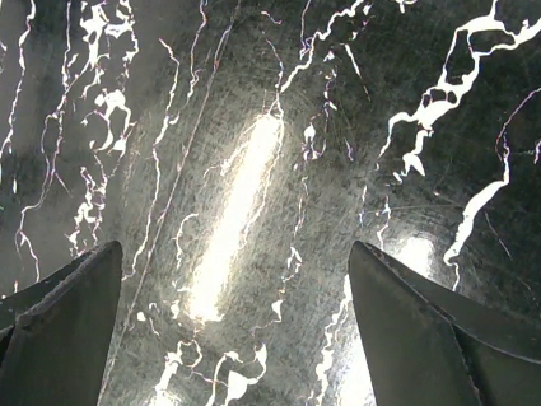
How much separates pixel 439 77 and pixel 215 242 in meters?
0.158

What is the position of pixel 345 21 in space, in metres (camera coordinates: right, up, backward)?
(0.039, 0.095, -0.260)

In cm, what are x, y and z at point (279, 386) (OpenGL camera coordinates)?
(0.5, -11.2, -30.8)

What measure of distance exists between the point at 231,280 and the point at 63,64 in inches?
7.43

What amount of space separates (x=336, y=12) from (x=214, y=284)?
175mm

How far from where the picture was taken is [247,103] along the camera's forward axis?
28.7 centimetres

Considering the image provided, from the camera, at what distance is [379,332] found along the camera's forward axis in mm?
124

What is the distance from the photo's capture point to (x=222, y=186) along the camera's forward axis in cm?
30.2

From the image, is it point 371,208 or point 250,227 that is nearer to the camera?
point 371,208

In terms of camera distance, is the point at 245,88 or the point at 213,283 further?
the point at 213,283

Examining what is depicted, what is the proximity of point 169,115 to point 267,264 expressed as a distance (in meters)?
0.110

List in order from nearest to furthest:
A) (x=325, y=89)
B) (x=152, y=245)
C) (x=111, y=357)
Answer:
(x=325, y=89) → (x=152, y=245) → (x=111, y=357)

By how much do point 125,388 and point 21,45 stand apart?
0.260 metres

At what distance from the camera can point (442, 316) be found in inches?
3.63

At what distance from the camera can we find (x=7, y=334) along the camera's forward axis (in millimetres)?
80

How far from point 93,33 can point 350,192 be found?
0.199 m

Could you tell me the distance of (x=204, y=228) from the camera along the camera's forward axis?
31.1 centimetres

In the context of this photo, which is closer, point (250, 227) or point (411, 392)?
point (411, 392)

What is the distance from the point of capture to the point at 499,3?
233 mm

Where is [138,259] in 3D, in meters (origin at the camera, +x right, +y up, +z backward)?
(-0.090, -0.038, -0.334)

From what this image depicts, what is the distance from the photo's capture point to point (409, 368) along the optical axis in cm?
10.3

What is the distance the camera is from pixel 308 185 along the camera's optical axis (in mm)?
281

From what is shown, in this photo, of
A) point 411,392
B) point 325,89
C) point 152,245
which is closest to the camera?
point 411,392
